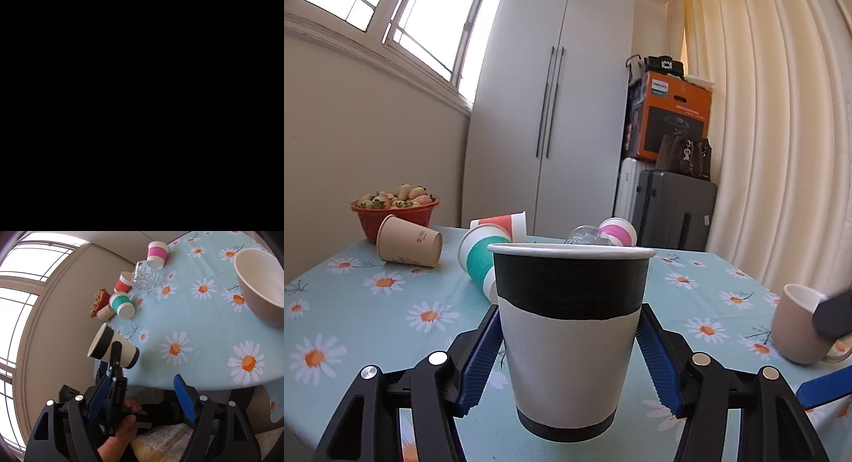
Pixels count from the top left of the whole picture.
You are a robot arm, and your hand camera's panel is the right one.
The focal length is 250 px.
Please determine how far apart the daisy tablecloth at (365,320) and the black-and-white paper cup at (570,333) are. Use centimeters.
23.1

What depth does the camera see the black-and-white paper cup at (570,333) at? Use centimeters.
8.3

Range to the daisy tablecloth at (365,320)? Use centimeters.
18.1

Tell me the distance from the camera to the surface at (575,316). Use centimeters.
8.3

